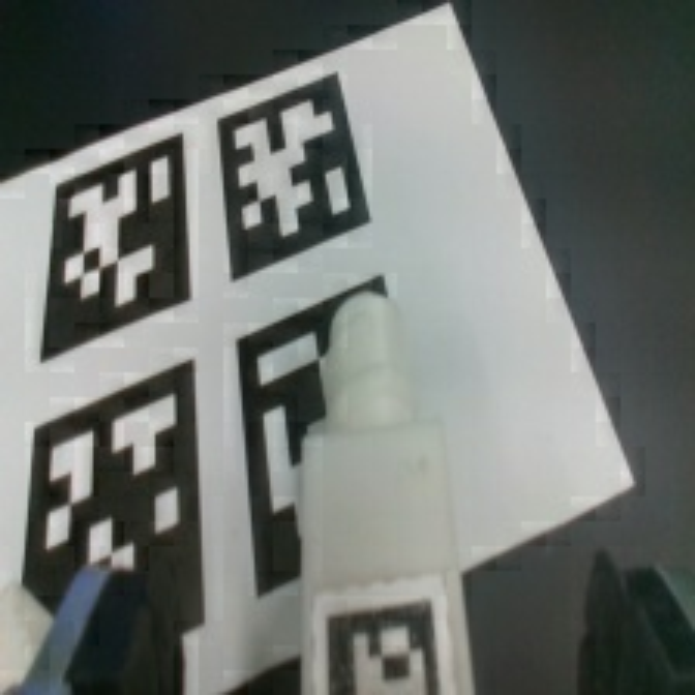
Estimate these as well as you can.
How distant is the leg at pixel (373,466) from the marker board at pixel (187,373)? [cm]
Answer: 7 cm
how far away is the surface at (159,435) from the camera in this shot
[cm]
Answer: 14 cm
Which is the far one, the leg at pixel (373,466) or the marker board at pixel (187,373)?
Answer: the marker board
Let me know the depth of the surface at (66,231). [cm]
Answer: 17 cm
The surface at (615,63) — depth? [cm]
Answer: 18 cm
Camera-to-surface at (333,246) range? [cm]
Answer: 16 cm
